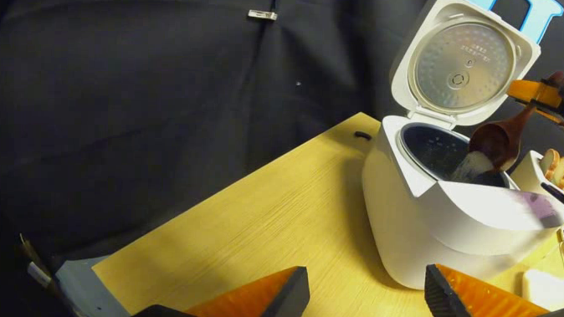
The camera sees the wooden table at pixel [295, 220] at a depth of 40.2 centimetres.
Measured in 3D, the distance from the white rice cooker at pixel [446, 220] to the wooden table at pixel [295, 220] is 23.5 centimetres.
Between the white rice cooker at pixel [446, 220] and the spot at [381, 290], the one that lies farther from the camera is the spot at [381, 290].
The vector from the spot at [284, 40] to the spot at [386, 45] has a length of 31.8 centimetres.
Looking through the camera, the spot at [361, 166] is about 54.7 centimetres away.
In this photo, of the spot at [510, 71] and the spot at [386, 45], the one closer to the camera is the spot at [510, 71].
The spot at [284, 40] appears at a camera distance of 77.4 centimetres.
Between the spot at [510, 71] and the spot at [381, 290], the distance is 47.5 centimetres.
